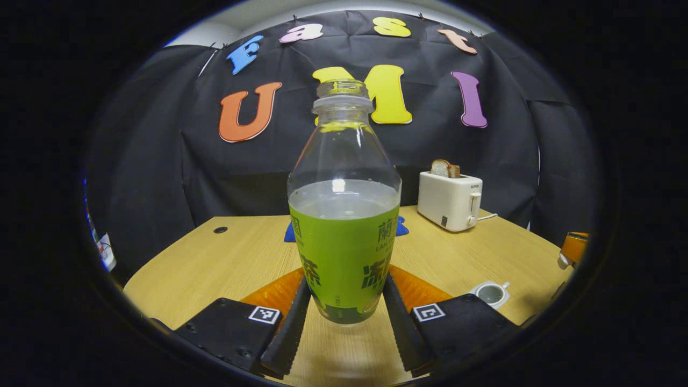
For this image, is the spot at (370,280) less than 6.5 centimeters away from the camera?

No

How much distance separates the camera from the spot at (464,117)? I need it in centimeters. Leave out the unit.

46.4

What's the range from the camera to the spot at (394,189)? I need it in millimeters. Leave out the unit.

77

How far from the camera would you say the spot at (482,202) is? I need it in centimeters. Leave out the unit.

52.6

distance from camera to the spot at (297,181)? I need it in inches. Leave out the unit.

3.0

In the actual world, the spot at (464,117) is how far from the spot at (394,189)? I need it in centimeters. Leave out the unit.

67.9

